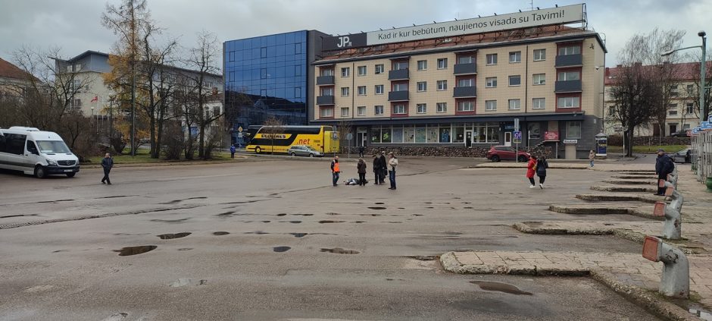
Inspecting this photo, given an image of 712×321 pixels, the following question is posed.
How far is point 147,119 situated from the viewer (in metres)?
47.4

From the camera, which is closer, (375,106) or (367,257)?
(367,257)

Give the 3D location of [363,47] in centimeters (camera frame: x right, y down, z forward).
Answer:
(100, -1565, 6444)

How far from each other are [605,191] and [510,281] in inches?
513

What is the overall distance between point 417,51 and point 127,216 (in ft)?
166

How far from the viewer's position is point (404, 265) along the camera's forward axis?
650 cm

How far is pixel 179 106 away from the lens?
143 feet

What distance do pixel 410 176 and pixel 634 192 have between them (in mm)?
12594

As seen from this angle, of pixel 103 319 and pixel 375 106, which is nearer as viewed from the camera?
pixel 103 319

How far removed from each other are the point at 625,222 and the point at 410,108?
163ft

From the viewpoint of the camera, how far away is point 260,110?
7556 cm

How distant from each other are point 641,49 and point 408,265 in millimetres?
65051

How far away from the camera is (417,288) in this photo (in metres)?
5.39

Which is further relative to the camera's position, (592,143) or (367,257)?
(592,143)

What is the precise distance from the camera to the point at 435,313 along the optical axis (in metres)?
4.57

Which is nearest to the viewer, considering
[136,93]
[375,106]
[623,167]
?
[623,167]

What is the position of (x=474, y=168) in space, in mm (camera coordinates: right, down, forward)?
(8559, 602, 33562)

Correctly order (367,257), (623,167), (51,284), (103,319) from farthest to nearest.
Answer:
1. (623,167)
2. (367,257)
3. (51,284)
4. (103,319)

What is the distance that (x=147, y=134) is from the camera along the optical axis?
171 ft

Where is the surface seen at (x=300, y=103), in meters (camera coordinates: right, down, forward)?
(-8.62, -8.79, 71.94)

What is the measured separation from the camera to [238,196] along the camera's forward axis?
666 inches

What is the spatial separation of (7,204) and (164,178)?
1100 centimetres

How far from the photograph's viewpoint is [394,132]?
6053 cm
